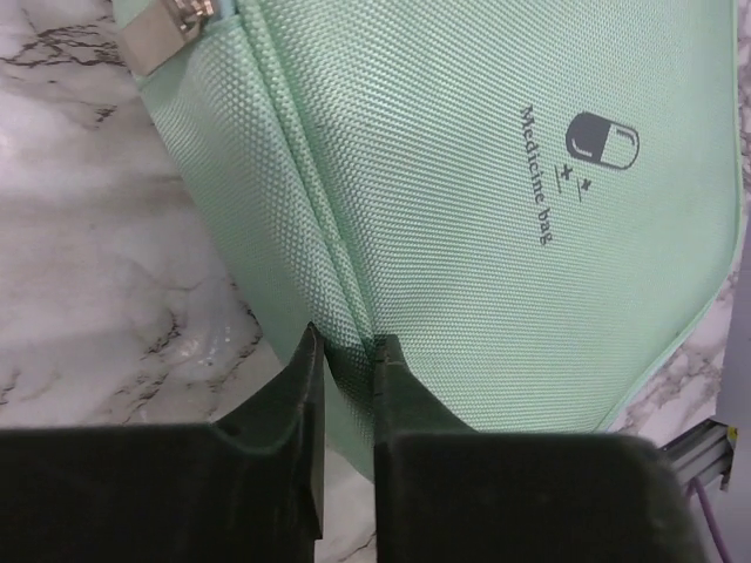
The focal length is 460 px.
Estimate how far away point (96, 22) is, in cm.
15.0
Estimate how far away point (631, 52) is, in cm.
19.2
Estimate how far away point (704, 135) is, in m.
0.237
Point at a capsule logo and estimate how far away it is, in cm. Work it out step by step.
Location: (601, 141)
Edge pixels: (595, 163), (610, 120)
Size in pixels = sqrt((610 - 595)**2 + (163 - 120)**2) = 46 px
Real size ~ 2.0 cm
Depth = focal length * real size / size in pixels = 460 * 2.0 / 46 = 20.0 cm
